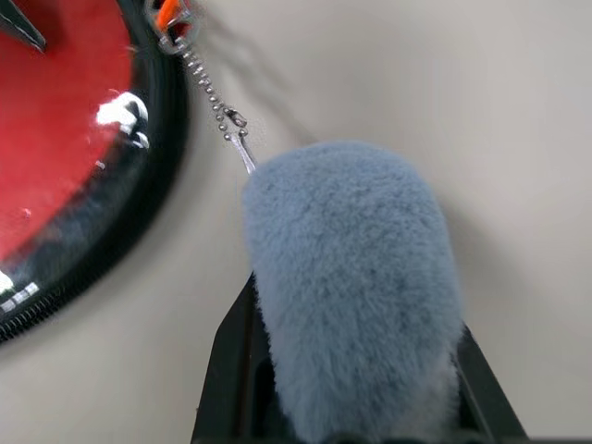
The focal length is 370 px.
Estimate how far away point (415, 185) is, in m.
0.070
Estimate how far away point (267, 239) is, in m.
0.066
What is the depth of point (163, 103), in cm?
12.0
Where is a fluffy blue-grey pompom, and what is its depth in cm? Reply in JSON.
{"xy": [348, 244], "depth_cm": 6.2}
